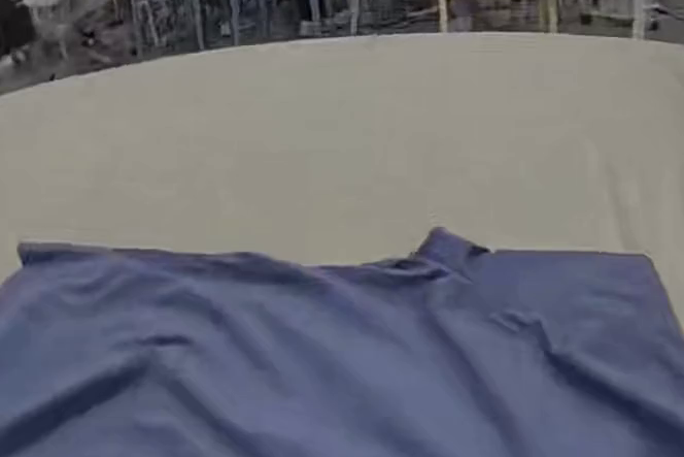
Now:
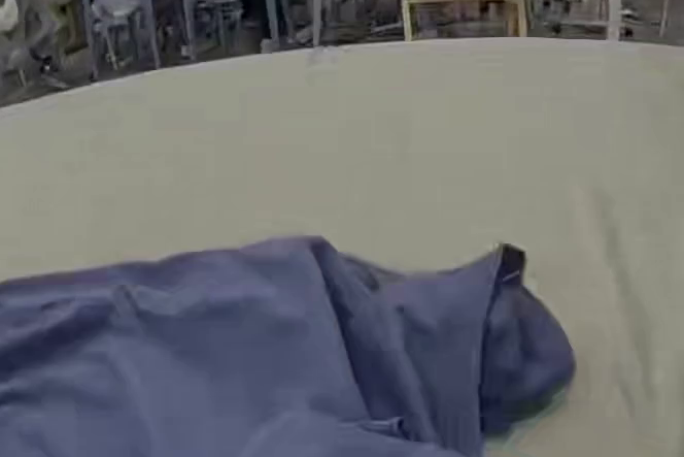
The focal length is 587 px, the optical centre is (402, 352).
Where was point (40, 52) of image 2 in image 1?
[84, 26]
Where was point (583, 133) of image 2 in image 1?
[599, 119]
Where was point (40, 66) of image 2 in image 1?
[83, 40]
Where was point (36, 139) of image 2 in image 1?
[120, 106]
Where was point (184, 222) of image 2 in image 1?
[281, 174]
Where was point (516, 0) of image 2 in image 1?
out of view
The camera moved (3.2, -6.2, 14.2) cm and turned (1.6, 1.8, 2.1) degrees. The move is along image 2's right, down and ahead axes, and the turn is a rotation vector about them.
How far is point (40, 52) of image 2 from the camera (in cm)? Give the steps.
Match in image 1: (84, 26)
Lens distortion: too large to triangulate
Estimated depth ≈ 289.9 cm
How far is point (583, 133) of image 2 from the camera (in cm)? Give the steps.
Match in image 1: (599, 119)
Lens distortion: too large to triangulate
Estimated depth ≈ 59.2 cm
